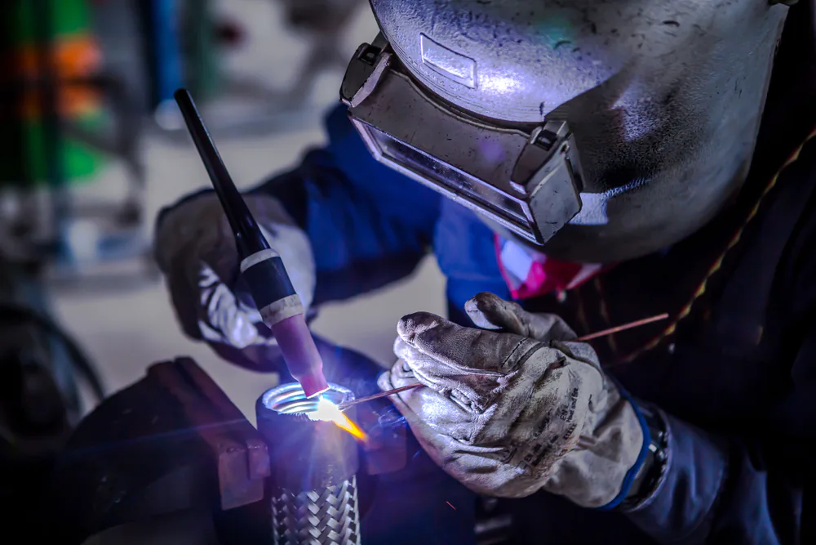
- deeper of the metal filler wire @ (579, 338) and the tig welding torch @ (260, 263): The metal filler wire
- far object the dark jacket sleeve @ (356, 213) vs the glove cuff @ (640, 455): The dark jacket sleeve
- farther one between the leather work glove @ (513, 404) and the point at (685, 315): The point at (685, 315)
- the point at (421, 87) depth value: 605 millimetres
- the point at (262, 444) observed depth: 590 millimetres
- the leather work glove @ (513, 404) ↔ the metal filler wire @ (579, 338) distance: 144 millimetres
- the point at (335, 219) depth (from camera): 955 millimetres
